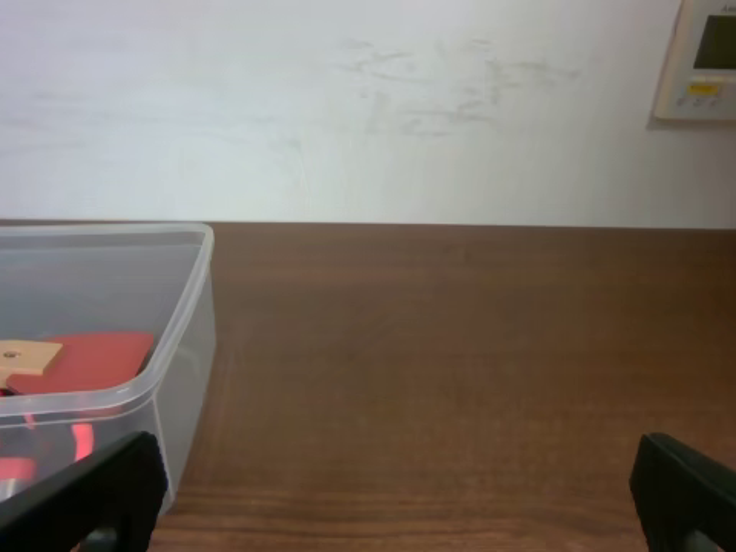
- dist point x=480, y=413 to point x=83, y=229 (cm): 31.1
- point x=546, y=494 compared to point x=83, y=229, nearer: point x=546, y=494
- deeper of point x=480, y=413 and point x=82, y=88: point x=82, y=88
- more distant: point x=537, y=356 or point x=502, y=425: point x=537, y=356
- point x=546, y=494 / point x=664, y=163 distance (cm): 48.6
- depth to point x=664, y=163 (cm): 59.5
